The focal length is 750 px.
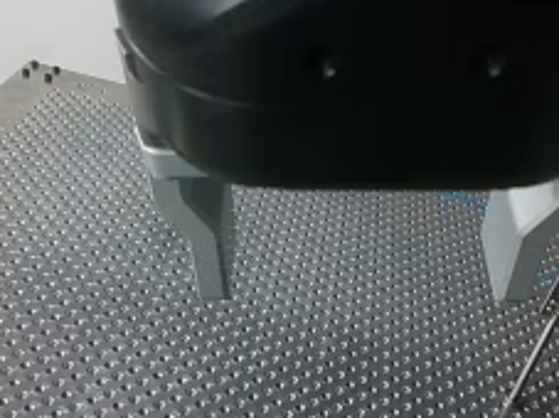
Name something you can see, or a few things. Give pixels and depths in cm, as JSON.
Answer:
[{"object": "thin post", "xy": [535, 355], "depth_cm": 63.2}]

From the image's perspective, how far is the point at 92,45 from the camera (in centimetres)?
159.1

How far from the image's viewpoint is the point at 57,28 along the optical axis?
1.582 m

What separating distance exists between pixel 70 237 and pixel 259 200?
227mm

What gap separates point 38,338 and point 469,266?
1.540 ft

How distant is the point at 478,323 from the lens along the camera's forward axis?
75.3 cm

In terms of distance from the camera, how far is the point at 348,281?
2.529 ft

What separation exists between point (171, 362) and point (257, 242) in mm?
209

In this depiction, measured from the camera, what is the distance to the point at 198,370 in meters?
0.624

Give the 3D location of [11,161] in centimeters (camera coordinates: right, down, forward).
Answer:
(-29.4, -5.2, 84.1)

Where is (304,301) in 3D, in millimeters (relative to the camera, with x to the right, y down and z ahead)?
(24, 91, 728)

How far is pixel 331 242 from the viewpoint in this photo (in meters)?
0.828

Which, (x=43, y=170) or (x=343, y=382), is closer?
(x=343, y=382)

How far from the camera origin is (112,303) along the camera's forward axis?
67.3 cm

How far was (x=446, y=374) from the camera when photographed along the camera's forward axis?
2.218 feet

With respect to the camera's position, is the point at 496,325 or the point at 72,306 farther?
the point at 496,325

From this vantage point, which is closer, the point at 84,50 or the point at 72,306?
the point at 72,306

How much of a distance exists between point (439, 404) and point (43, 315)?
35.1 cm
